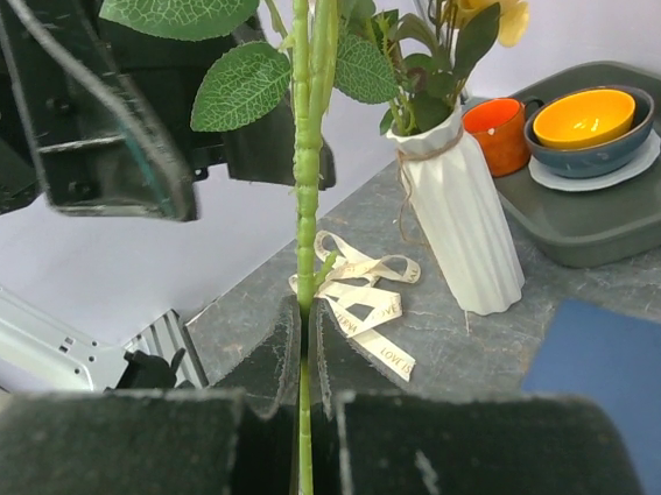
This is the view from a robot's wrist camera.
1. Give me the direct distance from point (557, 304) to point (350, 2). (in centimetres)
They're about 37.1 centimetres apart.
2. Seen from the camera, which is farther off, point (134, 332) or point (412, 312)?
The farther one is point (134, 332).
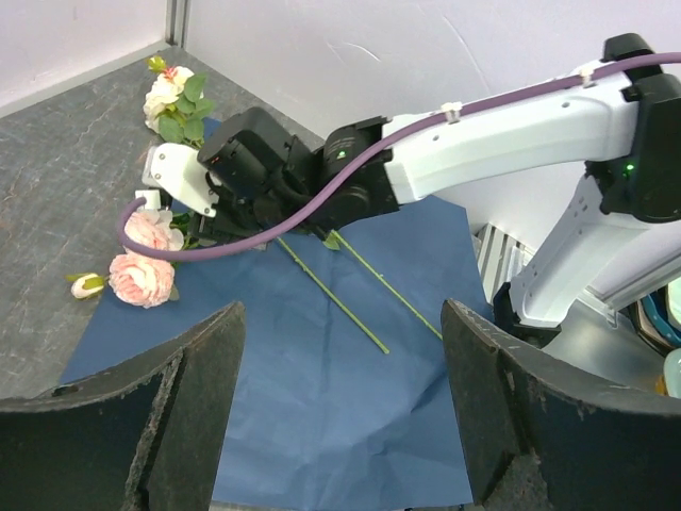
3. Give me the direct distance from point (651, 237) to point (138, 393). (in centimetres)
They're about 88.1 centimetres apart.
4. Seen from the camera, which is farther off, point (544, 446) or point (28, 361)?
The farther one is point (28, 361).
